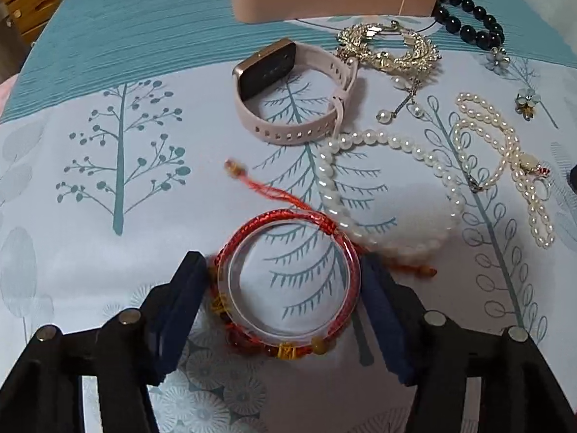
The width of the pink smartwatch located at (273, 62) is 5.8 cm.
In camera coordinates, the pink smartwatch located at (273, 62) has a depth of 16.0 cm.
